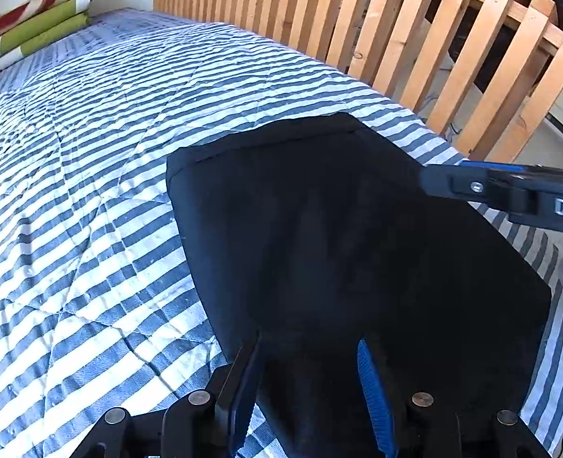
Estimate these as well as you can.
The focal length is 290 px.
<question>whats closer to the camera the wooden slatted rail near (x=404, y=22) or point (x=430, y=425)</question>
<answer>Point (x=430, y=425).</answer>
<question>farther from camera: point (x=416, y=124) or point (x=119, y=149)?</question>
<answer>Point (x=416, y=124).</answer>
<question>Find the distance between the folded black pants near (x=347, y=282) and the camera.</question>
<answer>6.1 inches.</answer>
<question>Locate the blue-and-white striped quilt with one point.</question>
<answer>(x=72, y=208)</answer>
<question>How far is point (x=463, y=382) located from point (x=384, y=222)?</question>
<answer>4.5 inches.</answer>
